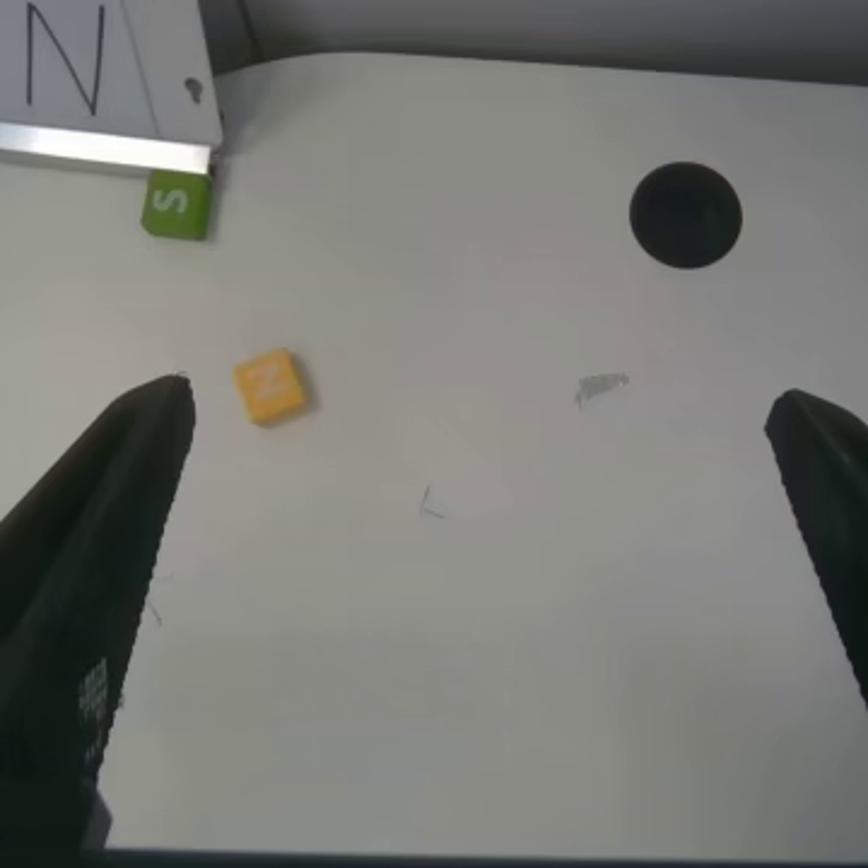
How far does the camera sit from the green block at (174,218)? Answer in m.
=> 0.401 m
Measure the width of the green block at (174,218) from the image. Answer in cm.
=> 3.3 cm
